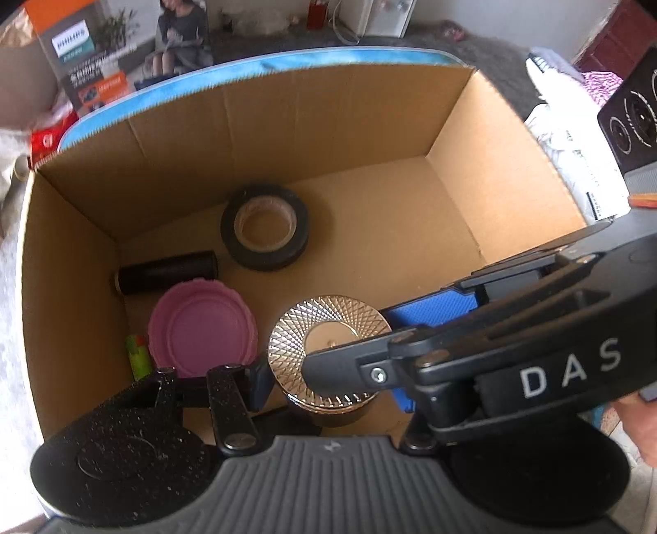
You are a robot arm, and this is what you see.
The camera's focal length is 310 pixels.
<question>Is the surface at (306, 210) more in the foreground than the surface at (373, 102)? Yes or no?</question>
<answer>No</answer>
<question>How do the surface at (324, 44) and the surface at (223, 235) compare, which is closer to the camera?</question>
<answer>The surface at (223, 235)</answer>
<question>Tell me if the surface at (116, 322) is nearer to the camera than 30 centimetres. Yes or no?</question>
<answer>Yes</answer>
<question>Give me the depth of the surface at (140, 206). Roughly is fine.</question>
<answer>20 centimetres</answer>
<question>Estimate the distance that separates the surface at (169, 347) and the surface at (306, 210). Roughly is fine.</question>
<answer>14 centimetres</answer>
